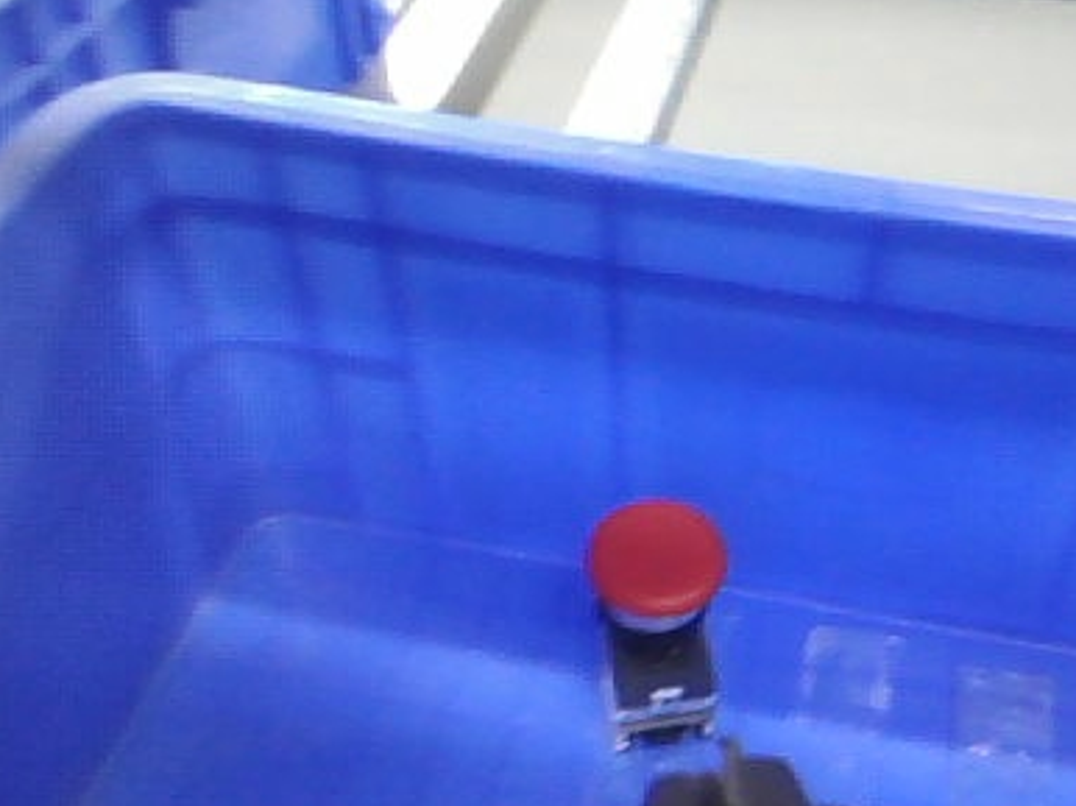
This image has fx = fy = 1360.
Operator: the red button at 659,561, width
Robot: 3.5cm
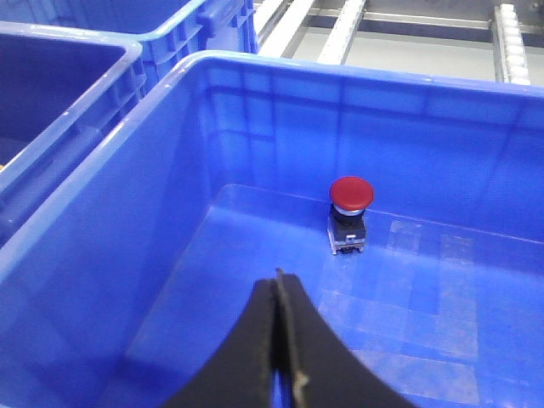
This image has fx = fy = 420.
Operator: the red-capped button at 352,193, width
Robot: 3.6cm
